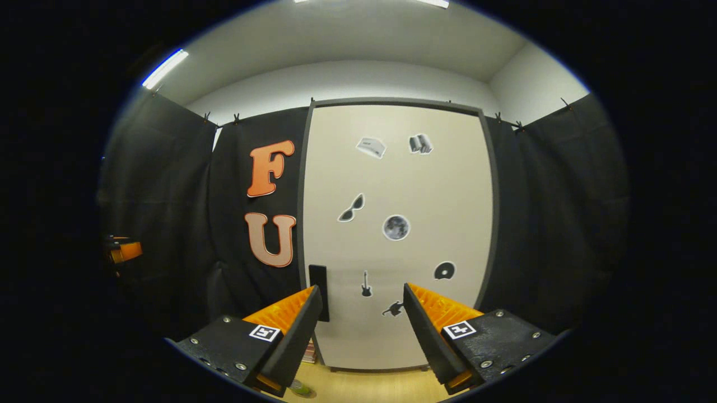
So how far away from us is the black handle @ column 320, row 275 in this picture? 26.9 centimetres
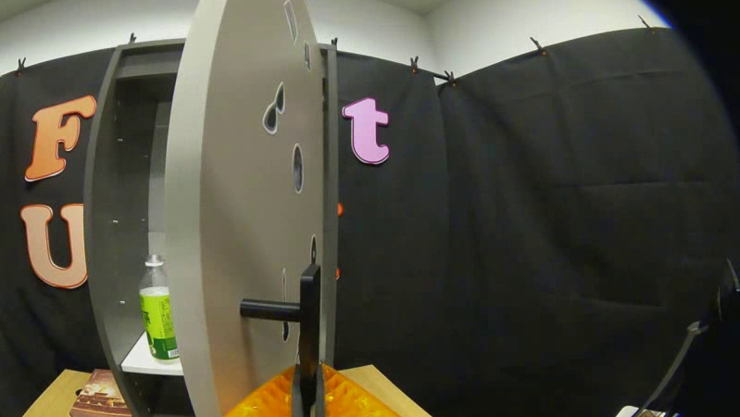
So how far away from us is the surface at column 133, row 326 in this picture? 14.7 centimetres
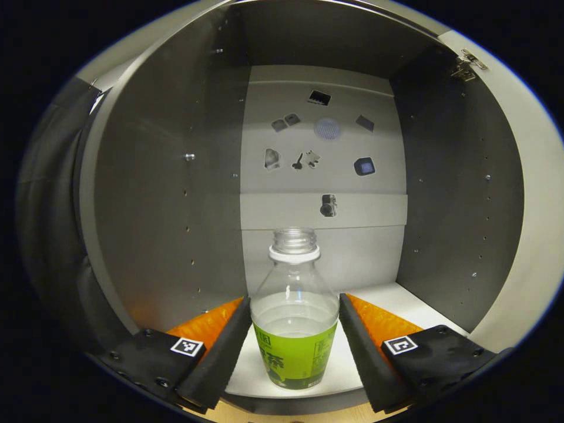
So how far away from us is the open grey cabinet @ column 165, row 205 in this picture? 12.2 centimetres
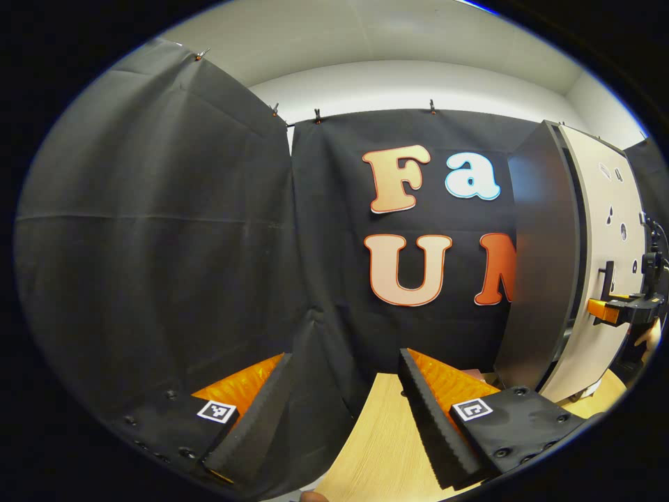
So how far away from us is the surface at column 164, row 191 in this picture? 37.4 centimetres
